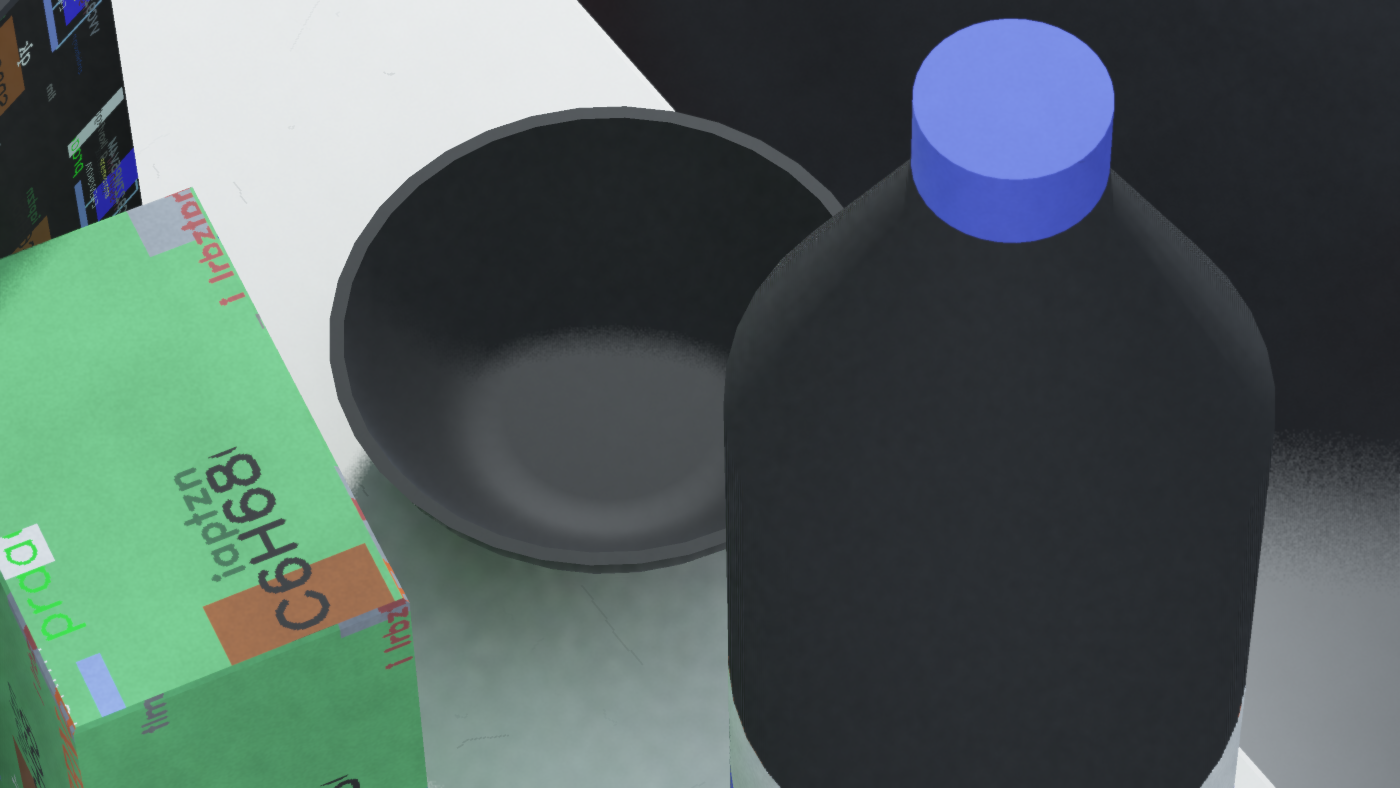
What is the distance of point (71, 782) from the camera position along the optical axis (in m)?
1.028

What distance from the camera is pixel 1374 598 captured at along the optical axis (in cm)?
214.9

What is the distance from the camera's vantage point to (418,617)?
1220mm

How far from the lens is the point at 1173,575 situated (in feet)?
3.104

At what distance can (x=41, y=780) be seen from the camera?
107.0 cm

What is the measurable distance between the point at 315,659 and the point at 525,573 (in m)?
0.213

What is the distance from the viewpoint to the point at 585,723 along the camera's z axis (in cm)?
120.6

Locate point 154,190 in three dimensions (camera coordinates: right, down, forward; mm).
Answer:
(-115, -43, 1282)

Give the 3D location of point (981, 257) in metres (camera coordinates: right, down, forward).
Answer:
(0.042, -0.020, 0.910)

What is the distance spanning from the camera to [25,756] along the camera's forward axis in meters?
1.080

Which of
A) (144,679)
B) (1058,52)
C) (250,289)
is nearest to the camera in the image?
(1058,52)

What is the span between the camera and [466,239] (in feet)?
4.109

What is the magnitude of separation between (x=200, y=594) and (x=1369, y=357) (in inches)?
48.73

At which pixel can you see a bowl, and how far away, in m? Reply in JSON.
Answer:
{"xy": [566, 330], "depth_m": 1.255}

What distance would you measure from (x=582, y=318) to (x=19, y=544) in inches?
10.06

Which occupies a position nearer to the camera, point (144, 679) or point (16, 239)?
point (144, 679)

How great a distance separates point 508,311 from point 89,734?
10.67 inches

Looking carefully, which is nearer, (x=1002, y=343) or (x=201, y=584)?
(x=1002, y=343)
